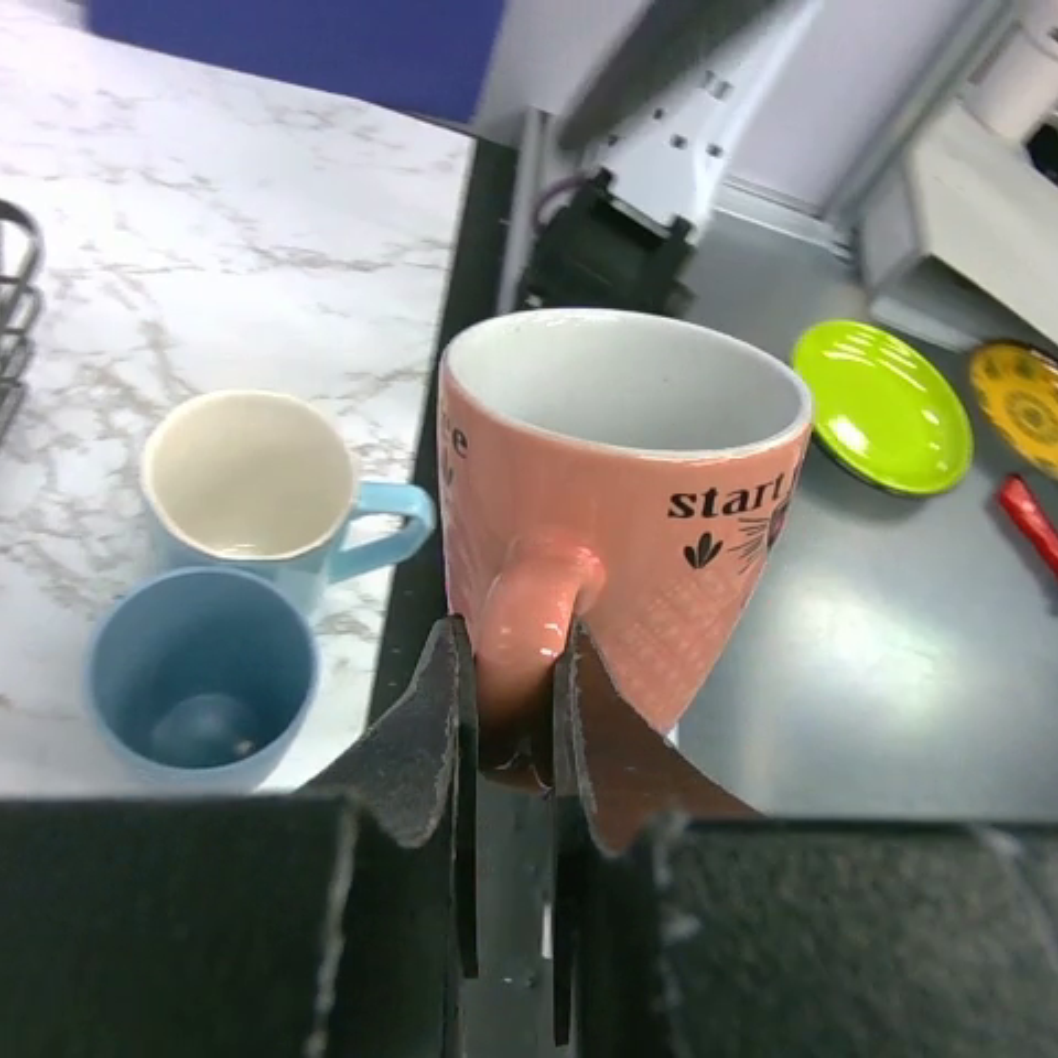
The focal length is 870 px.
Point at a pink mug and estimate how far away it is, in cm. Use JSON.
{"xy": [620, 508], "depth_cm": 13.5}
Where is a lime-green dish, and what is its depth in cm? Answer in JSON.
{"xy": [878, 402], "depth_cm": 64.6}
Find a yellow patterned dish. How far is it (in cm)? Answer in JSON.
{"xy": [1048, 406], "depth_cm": 71.3}
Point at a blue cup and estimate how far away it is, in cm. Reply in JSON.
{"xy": [201, 673], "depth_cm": 37.6}
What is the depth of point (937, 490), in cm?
60.9
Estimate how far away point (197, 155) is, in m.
0.578
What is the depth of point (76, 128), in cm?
55.6
